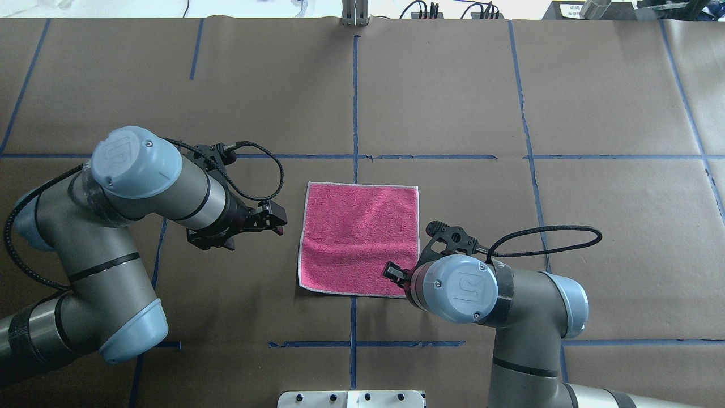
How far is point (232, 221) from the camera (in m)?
0.558
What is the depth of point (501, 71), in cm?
98.4
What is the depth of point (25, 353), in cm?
42.0
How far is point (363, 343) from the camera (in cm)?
75.8
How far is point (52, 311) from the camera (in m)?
0.433
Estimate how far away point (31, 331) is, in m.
0.424
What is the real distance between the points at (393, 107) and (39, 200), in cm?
70.1
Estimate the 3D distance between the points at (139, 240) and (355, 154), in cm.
49.2
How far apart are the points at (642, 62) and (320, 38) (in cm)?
81.0
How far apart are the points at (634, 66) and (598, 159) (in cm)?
29.3
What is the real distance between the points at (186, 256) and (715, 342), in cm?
105.6
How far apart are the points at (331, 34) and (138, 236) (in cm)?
66.5
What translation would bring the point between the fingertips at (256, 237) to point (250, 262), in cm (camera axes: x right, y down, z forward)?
-4.1, 6.0, 10.9
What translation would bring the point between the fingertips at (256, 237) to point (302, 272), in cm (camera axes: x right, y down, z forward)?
6.8, 7.9, 9.1
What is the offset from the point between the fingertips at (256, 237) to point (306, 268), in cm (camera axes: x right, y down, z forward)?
7.5, 7.2, 9.8
